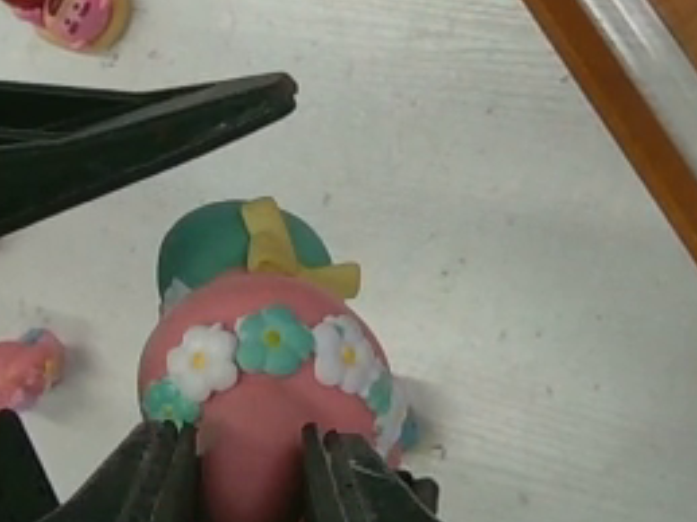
The 3D distance between the surface at (606, 195) and the surface at (668, 278) comes to 0.046 m.
The 3D distance between the surface at (291, 20) and the surface at (660, 41) comes to 0.175 m.
The 3D distance between the surface at (464, 348) and the surface at (496, 456) comes to 0.055 m.
The surface at (668, 278) is at a depth of 0.489 m.
The camera depth at the surface at (660, 41) is 0.471 m.
The z-distance from the camera to the surface at (496, 456) is 0.529 m.
